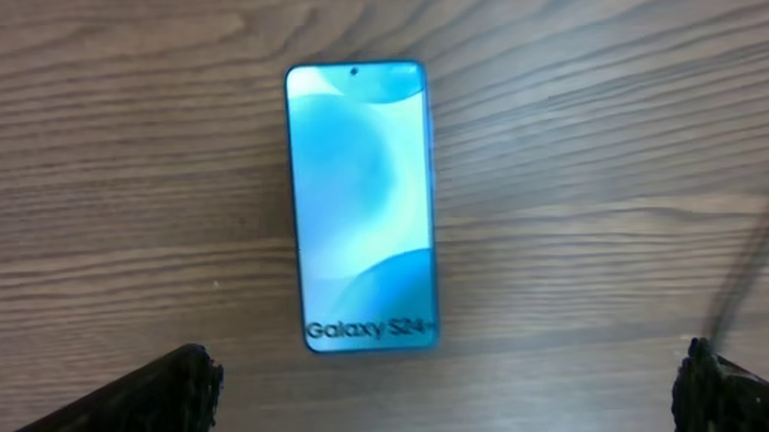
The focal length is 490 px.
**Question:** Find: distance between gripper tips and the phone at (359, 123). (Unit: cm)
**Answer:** 18.4 cm

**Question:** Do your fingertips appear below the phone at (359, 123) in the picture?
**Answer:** yes

